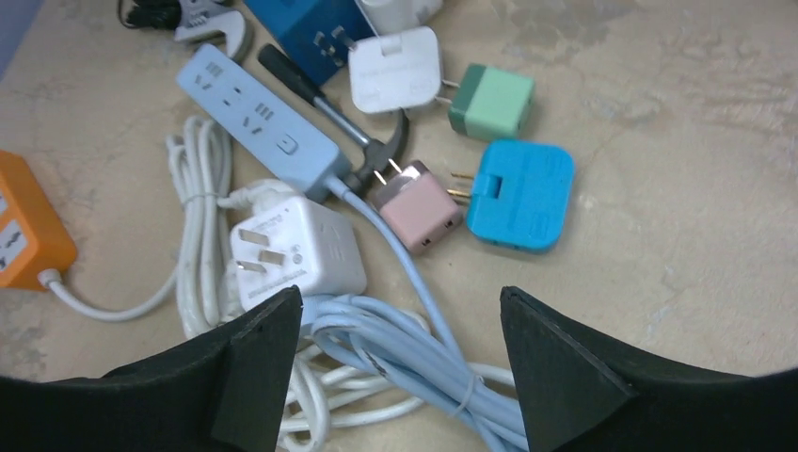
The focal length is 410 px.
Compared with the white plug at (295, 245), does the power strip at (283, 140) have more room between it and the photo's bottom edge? Yes
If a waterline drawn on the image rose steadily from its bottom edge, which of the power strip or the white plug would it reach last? The power strip
